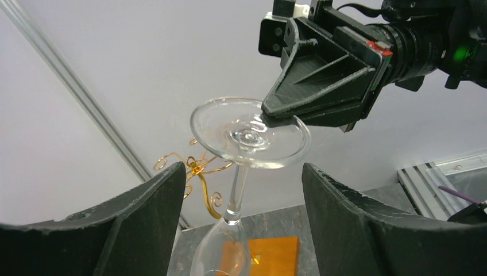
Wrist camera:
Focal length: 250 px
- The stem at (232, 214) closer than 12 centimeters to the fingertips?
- yes
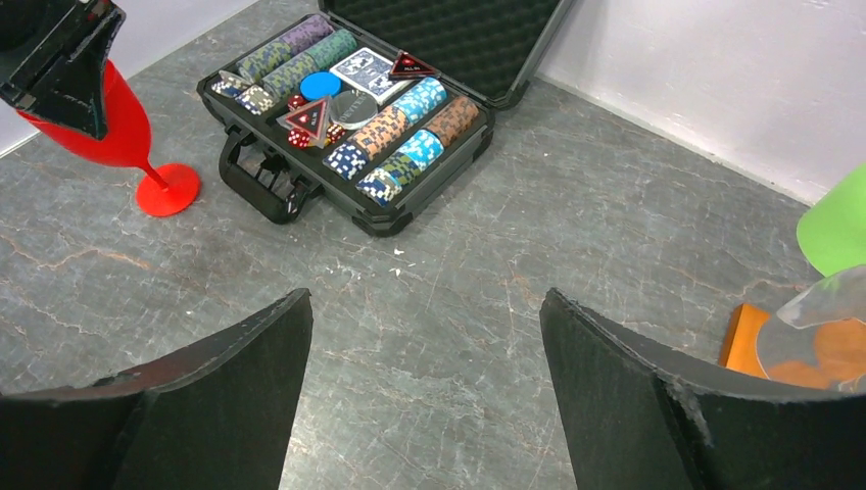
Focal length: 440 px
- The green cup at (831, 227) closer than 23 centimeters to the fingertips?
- no
